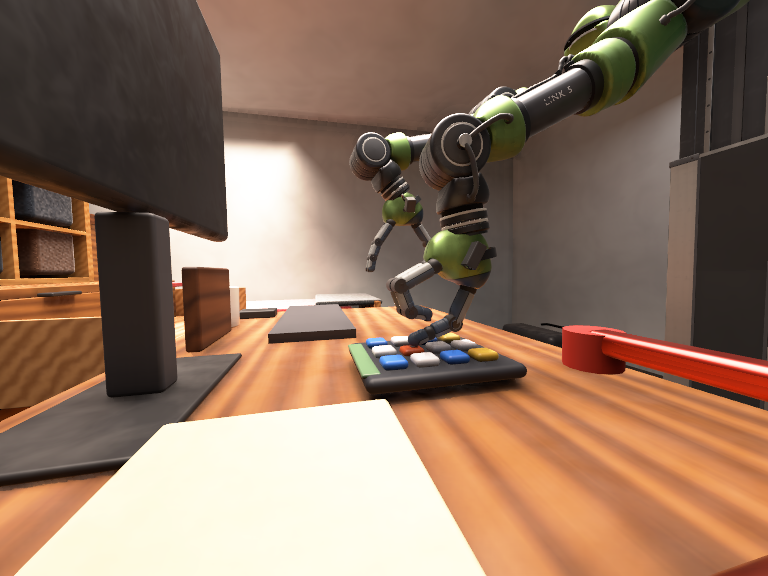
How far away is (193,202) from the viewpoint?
0.40 metres

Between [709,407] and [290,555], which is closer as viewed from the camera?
[290,555]

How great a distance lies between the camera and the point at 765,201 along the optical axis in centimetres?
60.6

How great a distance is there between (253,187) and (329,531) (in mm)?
3778

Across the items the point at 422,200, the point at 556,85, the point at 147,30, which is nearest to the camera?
the point at 147,30

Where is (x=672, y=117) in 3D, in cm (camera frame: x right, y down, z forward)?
(225.6, -133.3, 228.8)

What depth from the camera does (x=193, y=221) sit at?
397 mm

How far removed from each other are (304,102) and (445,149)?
3.45 m

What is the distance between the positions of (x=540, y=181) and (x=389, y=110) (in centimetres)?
202.6

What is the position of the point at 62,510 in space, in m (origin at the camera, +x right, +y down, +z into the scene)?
(-0.175, 0.121, 0.159)

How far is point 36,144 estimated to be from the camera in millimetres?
173

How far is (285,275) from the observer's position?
348.8cm

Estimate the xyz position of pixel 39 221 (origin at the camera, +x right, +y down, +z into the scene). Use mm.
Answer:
(-1938, -374, 1647)

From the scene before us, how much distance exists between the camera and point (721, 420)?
24.2cm

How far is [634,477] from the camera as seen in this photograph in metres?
0.18

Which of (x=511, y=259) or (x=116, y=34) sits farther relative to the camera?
(x=511, y=259)

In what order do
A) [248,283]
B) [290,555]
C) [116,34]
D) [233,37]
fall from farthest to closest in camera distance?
1. [248,283]
2. [233,37]
3. [116,34]
4. [290,555]

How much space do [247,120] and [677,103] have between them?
3978 mm

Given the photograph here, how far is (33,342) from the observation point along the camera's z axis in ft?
2.19

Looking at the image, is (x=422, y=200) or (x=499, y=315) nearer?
(x=422, y=200)

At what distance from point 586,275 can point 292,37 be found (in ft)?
11.27

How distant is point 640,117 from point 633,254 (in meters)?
1.17

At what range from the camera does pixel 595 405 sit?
10.69 inches
